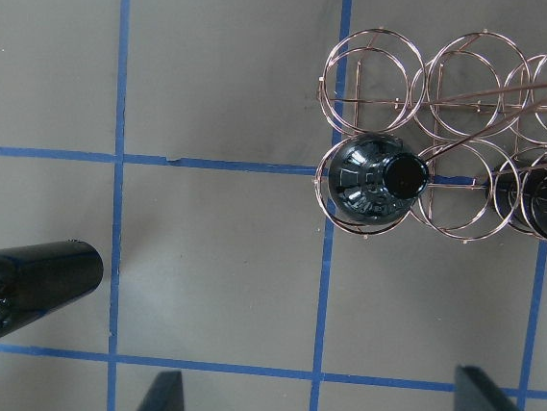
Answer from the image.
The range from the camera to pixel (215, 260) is 20.2 inches.
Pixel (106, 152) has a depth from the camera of 20.1 inches.
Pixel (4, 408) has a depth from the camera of 21.7 inches.
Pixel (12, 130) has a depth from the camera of 20.4 inches.
